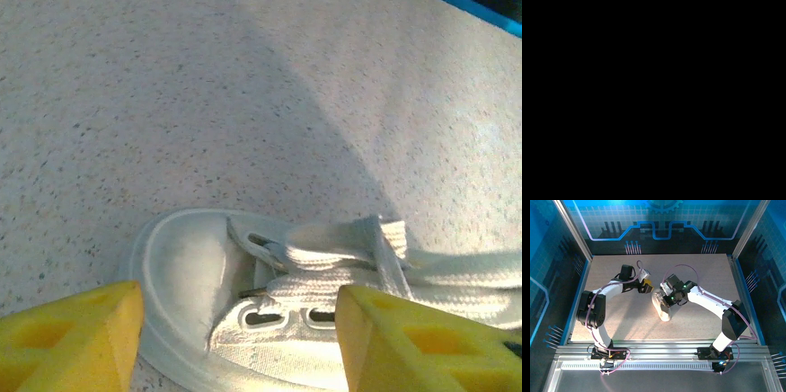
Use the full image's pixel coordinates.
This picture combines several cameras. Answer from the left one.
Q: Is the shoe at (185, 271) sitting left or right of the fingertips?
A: left
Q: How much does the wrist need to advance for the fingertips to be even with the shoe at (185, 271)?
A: 61mm
